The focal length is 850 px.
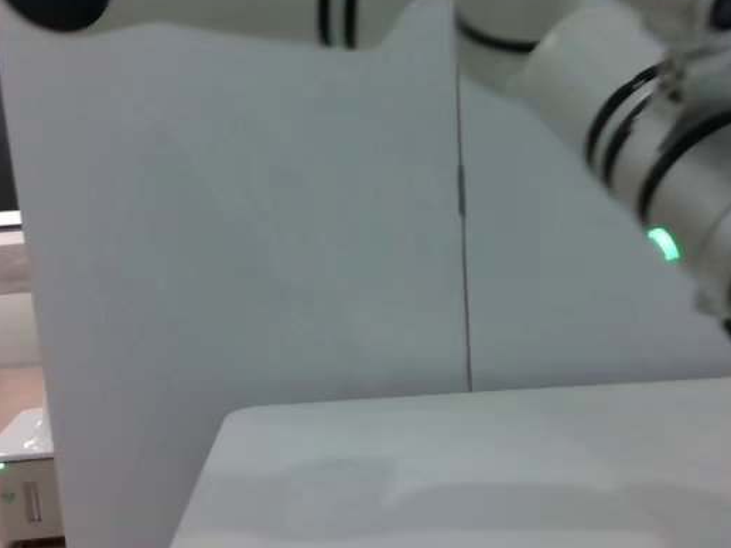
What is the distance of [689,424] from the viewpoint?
67.4 cm

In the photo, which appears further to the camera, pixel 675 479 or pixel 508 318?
pixel 508 318

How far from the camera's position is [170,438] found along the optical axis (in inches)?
30.83

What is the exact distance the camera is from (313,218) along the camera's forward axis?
74.1 centimetres

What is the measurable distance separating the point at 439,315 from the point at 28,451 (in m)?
1.547

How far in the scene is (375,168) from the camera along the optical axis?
731 millimetres

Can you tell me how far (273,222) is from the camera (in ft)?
2.433

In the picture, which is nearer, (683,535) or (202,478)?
(683,535)

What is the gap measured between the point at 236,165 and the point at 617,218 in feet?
1.085

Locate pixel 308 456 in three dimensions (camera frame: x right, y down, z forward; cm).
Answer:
(-4.2, 13.5, 63.4)

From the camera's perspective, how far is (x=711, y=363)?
77.2cm

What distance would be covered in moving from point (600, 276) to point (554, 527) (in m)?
0.301

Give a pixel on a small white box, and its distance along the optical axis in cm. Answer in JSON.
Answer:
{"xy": [16, 493], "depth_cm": 198.7}

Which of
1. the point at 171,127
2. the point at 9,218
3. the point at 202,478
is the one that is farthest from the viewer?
the point at 9,218

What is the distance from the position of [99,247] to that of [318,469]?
0.949ft

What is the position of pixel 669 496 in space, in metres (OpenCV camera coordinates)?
(0.191, 0.140, 0.545)

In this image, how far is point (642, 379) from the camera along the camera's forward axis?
2.546ft

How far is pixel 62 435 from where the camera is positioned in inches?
30.88
